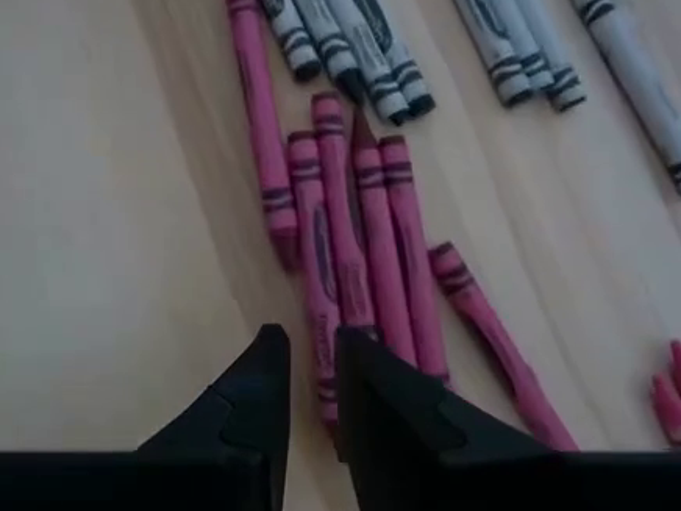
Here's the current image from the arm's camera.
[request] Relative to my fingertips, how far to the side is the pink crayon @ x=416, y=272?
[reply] 0.030 metres to the right
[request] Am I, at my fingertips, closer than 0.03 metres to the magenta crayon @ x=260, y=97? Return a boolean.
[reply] false
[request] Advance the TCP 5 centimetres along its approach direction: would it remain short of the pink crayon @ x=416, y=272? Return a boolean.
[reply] false
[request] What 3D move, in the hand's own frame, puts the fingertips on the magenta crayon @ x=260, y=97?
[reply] 0.013 metres to the left, 0.047 metres up, 0.057 metres forward
